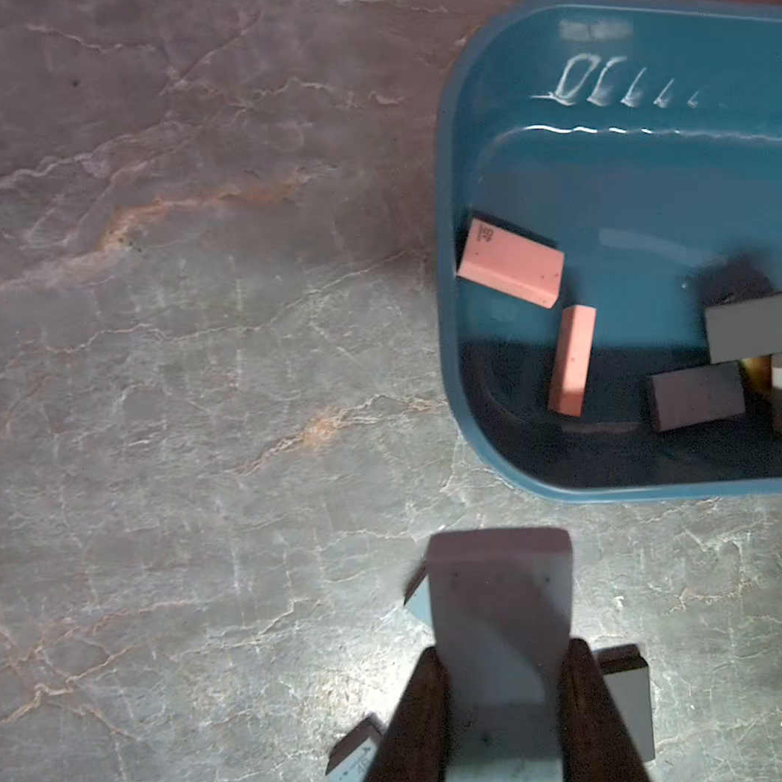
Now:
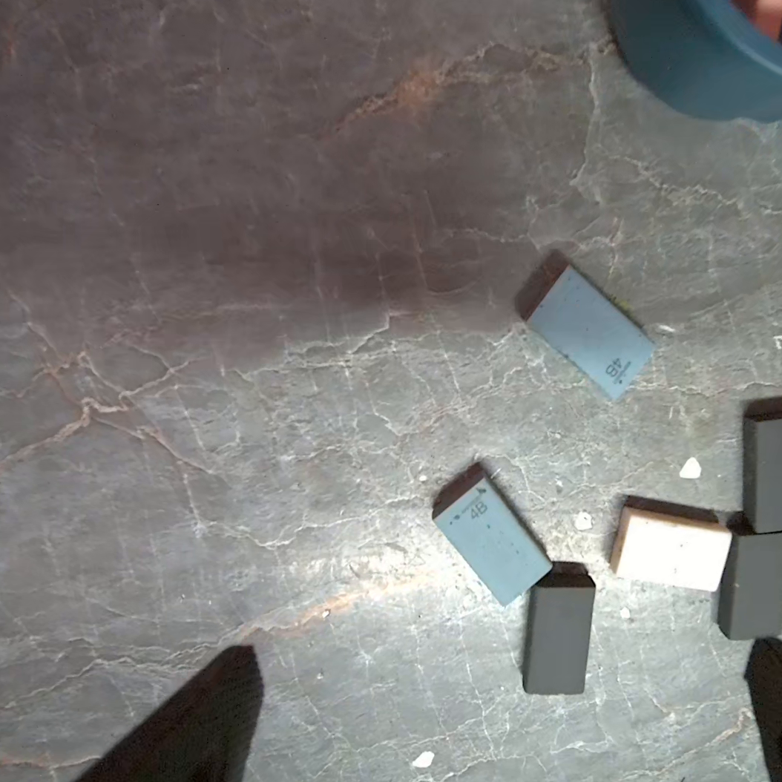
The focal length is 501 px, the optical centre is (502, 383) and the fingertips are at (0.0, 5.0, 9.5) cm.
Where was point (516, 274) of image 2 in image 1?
[398, 562]
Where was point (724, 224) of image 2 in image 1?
[567, 512]
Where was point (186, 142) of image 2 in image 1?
[136, 481]
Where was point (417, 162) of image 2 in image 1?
[318, 483]
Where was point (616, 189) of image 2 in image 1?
[478, 492]
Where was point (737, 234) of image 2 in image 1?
[579, 519]
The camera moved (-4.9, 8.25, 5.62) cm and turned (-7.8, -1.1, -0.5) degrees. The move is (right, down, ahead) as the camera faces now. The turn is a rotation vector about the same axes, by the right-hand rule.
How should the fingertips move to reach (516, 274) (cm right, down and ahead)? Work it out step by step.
In image 1: (398, 562)
Lens distortion: small, but non-square pixels can throw off triangulation
Depth by eye ≈ 18.4 cm
Right of the camera ≈ 0.5 cm
Down from the camera ≈ -3.8 cm
Offset = (right, down, depth) - fingertips = (0.5, -3.8, 18.4) - (0.0, 5.0, 9.5) = (0.5, -8.8, 8.9) cm
Would closing now pinch that exact spot? no
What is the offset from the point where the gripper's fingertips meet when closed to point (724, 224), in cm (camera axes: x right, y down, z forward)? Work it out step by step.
In image 1: (567, 512)
Lens distortion: small, but non-square pixels can throw off triangulation
Depth by eye ≈ 19.2 cm
Right of the camera ≈ 8.5 cm
Down from the camera ≈ -5.7 cm
Offset = (right, down, depth) - fingertips = (8.5, -5.7, 19.2) - (0.0, 5.0, 9.5) = (8.5, -10.7, 9.7) cm
Would closing now pinch that exact spot? no
